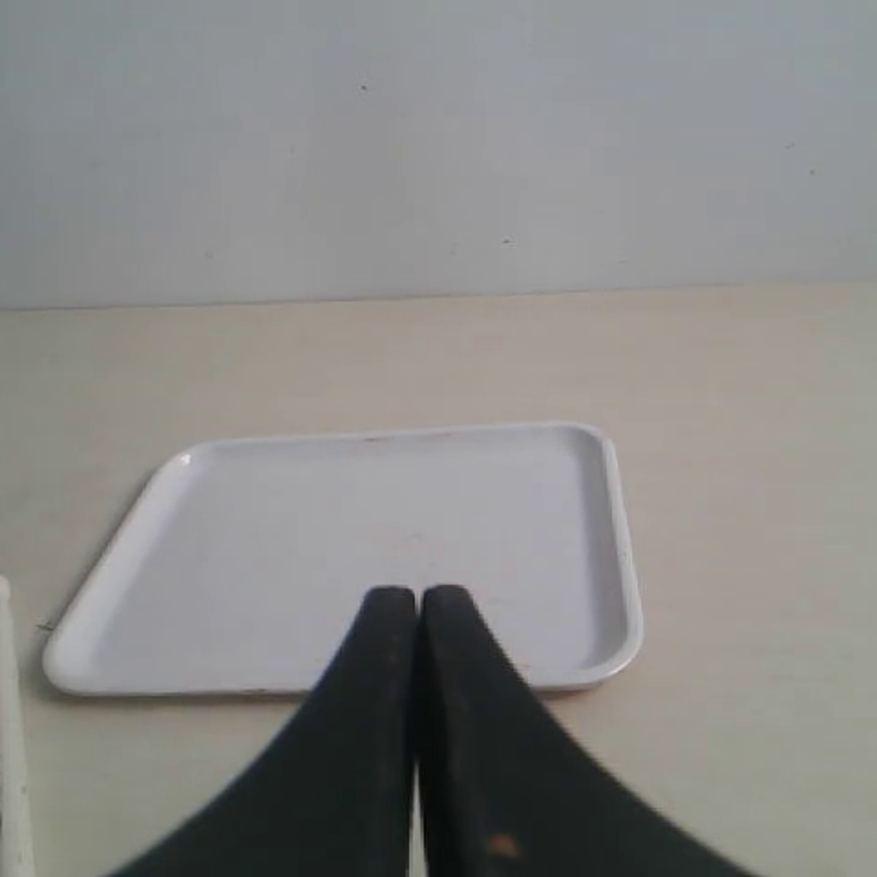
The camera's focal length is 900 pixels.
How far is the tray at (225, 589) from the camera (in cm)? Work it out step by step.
True size ≈ 26.2 cm
Opposite edges: (97, 562), (629, 554)
Size in the image = √((629 - 97)² + (562 - 554)²) = 532 px
Depth = focal length × true size / size in the image = 900 × 26.2 / 532 = 44.3 cm
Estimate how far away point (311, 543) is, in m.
0.457
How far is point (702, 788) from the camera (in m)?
0.315
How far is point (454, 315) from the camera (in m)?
0.685
